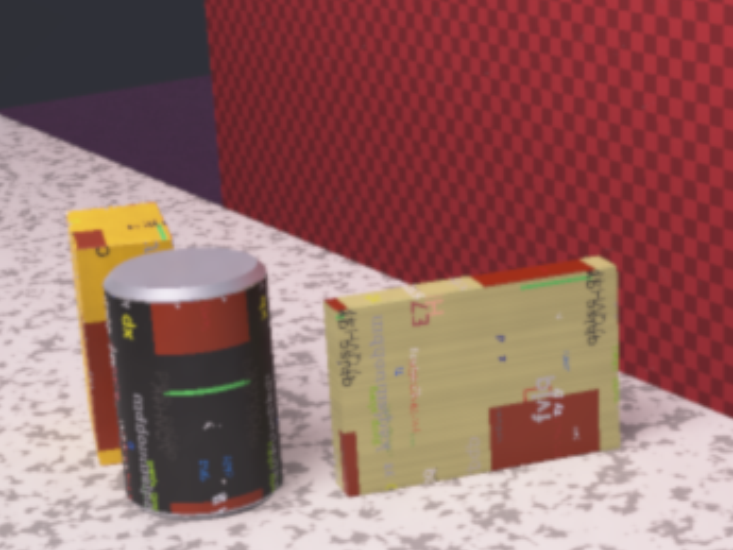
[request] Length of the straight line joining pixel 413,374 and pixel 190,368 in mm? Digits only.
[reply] 104
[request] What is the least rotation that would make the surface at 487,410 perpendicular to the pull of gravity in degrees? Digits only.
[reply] 90
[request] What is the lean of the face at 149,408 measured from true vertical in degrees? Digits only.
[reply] 0
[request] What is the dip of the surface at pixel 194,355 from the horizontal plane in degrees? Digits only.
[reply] 90
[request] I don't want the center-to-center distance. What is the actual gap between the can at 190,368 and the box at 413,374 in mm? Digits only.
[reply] 24
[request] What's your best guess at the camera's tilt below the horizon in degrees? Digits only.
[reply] 16
